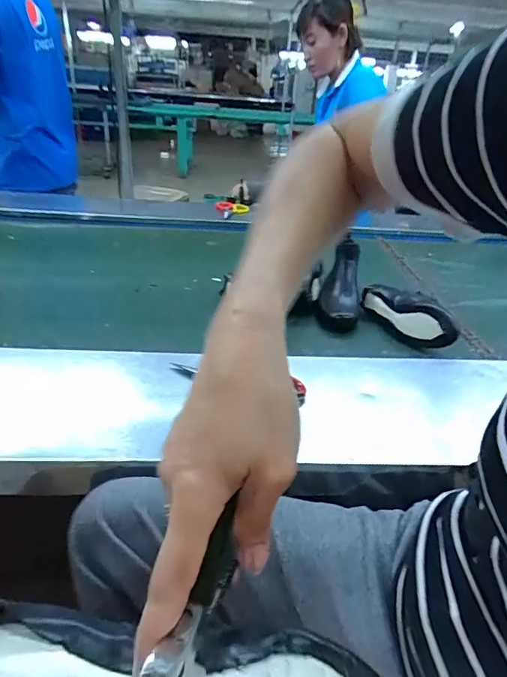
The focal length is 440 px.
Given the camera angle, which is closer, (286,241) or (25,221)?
(286,241)

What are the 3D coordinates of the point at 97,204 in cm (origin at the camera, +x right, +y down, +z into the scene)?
(-49.2, -42.1, 137.7)

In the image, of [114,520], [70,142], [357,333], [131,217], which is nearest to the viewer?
[114,520]

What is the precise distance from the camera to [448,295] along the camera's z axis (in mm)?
1030

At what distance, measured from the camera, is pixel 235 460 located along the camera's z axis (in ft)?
0.642

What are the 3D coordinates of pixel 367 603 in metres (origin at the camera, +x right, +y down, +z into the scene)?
(0.096, 0.223, 0.368)

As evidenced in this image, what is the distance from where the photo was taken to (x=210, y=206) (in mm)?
1428

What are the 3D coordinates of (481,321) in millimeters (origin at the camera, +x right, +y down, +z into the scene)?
(501, -37, 965)

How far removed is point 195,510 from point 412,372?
62.0 cm

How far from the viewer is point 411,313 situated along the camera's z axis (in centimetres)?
80.9

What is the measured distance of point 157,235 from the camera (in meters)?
1.261

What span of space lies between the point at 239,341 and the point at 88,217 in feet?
4.112

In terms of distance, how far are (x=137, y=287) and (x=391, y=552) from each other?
0.746 meters

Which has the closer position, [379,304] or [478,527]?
[478,527]

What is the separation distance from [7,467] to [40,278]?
599 millimetres

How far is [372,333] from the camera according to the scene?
2.798 ft

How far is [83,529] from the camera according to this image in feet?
1.459

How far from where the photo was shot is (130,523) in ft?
1.422

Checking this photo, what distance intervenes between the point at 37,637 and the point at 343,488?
0.389m

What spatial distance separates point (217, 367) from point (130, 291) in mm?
783

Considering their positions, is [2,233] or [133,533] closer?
[133,533]

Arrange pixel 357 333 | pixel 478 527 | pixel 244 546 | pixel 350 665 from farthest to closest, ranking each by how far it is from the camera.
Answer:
pixel 357 333 > pixel 478 527 > pixel 350 665 > pixel 244 546

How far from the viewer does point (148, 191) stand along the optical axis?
2.023 metres
